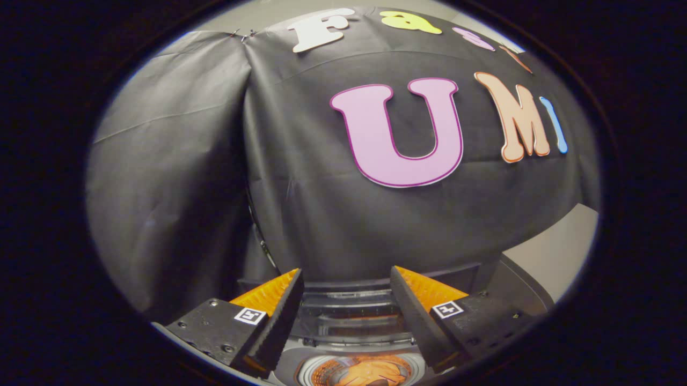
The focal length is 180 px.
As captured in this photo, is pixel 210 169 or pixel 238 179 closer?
pixel 210 169

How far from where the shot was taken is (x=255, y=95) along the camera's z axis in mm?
380

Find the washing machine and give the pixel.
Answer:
(349, 316)

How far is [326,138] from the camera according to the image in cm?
40.6

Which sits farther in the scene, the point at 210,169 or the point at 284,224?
the point at 284,224

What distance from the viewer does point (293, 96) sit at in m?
0.390

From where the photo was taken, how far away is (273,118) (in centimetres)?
40.6

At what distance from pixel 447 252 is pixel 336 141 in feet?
1.418

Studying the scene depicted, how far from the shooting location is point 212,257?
269mm

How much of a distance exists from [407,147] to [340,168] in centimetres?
16.8

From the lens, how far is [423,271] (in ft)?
1.350

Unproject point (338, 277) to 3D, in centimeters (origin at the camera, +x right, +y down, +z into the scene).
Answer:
(-2.7, 25.3, 45.6)

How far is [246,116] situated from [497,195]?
0.737 m

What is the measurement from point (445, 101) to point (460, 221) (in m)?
0.341

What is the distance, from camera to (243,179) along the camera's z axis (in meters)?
0.429

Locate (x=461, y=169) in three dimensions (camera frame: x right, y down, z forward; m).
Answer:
(0.268, -0.083, 0.349)

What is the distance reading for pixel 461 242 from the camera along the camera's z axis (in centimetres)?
38.3
